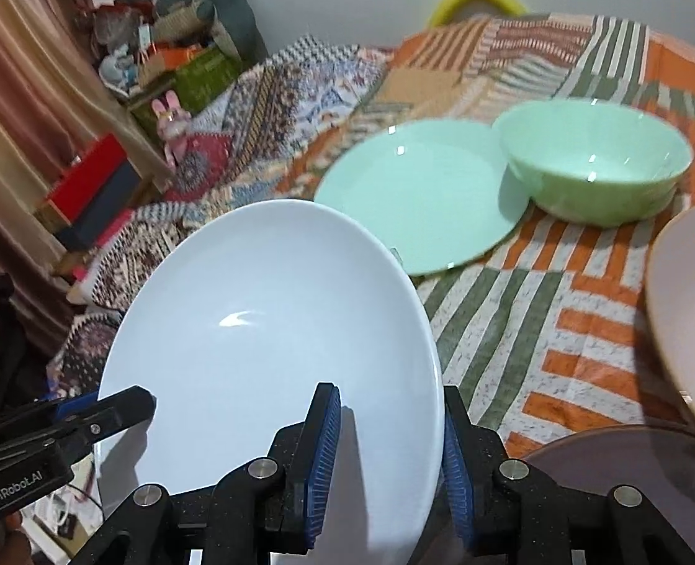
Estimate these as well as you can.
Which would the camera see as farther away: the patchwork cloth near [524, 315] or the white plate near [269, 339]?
I'd go with the patchwork cloth.
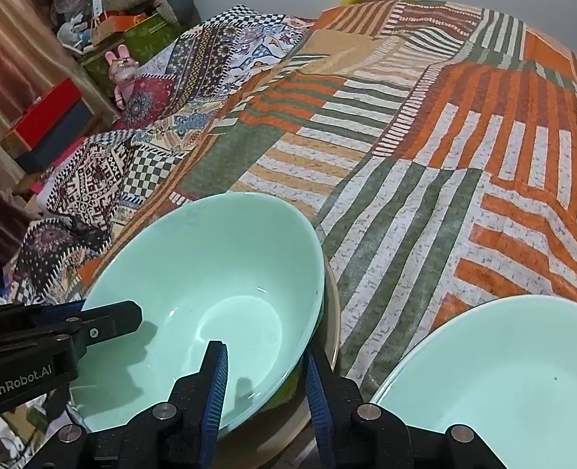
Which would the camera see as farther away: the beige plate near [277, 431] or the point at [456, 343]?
I'd go with the point at [456, 343].
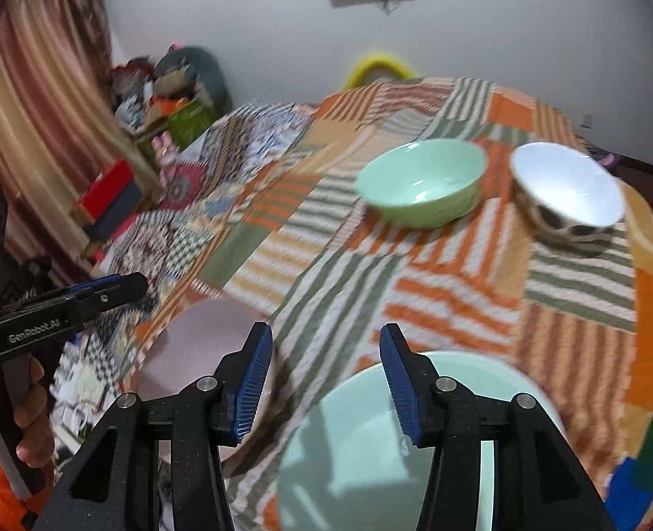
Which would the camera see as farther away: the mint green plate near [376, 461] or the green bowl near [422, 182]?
I'd go with the green bowl.
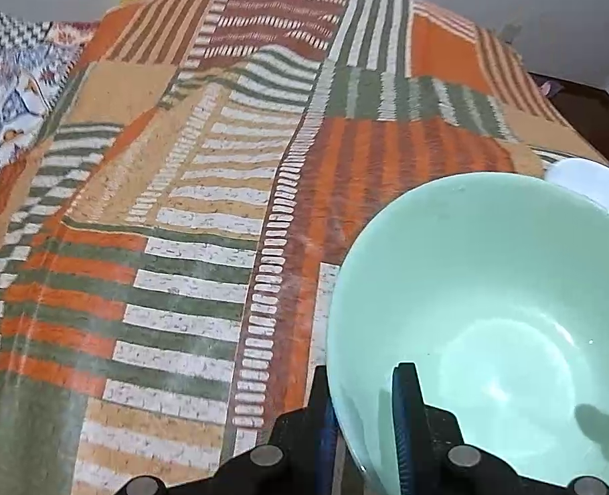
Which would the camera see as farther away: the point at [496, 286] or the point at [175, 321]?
I'd go with the point at [175, 321].
